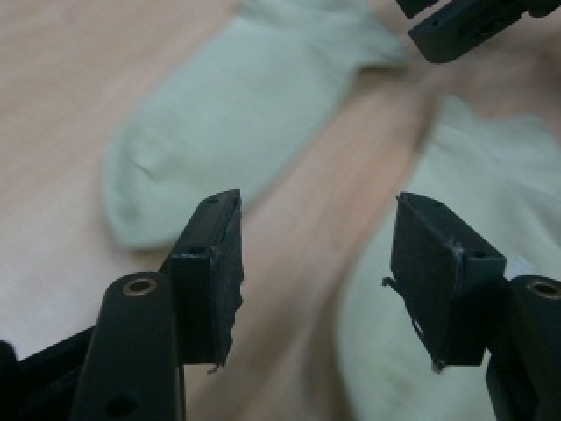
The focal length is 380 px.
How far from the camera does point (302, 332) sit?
0.472 ft

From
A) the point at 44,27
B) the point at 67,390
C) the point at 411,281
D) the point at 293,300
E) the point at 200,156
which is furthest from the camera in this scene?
the point at 44,27

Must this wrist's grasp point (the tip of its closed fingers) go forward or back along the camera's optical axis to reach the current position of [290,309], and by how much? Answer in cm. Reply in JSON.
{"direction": "forward", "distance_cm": 3.4}

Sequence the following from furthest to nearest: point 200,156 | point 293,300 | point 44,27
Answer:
point 44,27 > point 200,156 > point 293,300

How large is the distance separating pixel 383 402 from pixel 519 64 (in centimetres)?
21.7

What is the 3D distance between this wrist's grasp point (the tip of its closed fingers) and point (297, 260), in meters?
0.04

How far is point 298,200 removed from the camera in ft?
0.55

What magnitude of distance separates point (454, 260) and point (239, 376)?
0.302 ft

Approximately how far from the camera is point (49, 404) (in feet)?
0.20

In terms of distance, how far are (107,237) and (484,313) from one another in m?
0.13

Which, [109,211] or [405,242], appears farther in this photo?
[109,211]

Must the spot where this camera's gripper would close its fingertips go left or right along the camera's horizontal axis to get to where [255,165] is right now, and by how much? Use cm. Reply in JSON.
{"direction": "left", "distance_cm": 2.2}

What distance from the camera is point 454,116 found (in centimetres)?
20.3

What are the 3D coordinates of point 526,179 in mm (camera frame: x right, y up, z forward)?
(125, 16, 191)

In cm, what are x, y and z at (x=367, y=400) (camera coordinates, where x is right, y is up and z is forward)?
(3.1, -6.9, 13.6)

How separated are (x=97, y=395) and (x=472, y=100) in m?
0.23

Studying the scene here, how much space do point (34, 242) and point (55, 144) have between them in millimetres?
45

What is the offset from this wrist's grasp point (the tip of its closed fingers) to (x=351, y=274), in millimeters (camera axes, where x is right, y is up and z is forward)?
(19, -19, 43)

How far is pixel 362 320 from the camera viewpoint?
14.9 centimetres

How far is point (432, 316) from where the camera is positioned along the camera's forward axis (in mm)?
82

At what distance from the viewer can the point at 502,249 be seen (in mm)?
169

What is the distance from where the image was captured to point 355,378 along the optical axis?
13.9 centimetres

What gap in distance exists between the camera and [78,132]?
0.17 meters

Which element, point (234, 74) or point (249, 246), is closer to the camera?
point (249, 246)

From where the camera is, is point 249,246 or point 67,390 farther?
point 249,246

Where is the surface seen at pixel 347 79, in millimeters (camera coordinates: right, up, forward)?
(36, 70, 205)
